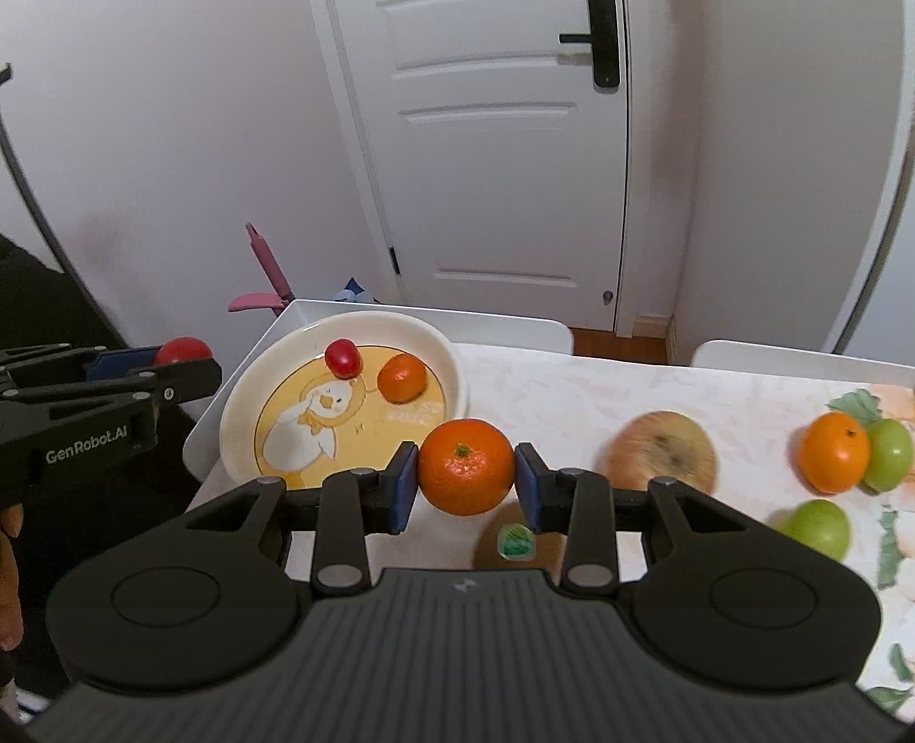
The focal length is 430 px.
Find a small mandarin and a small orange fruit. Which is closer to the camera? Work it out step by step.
Small mandarin: at (466, 475), depth ≈ 12.3 cm
Small orange fruit: at (402, 378), depth ≈ 31.5 cm
Depths: 12.3 < 31.5
Closer to the camera: small mandarin
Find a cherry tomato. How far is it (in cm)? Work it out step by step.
Pixel: (342, 358)
Opposite edges: (335, 341), (351, 379)
Size in pixels = √((351 − 335)² + (379 − 341)²) = 41 px
Real size ≈ 3.5 cm
Distance from the camera = focal length × real size / size in pixels = 430 × 3.5 / 41 = 36.7 cm
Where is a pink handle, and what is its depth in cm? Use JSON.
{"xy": [266, 269], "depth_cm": 51.8}
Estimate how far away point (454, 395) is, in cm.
30.6
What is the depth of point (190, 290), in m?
0.738
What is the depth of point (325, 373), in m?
0.366
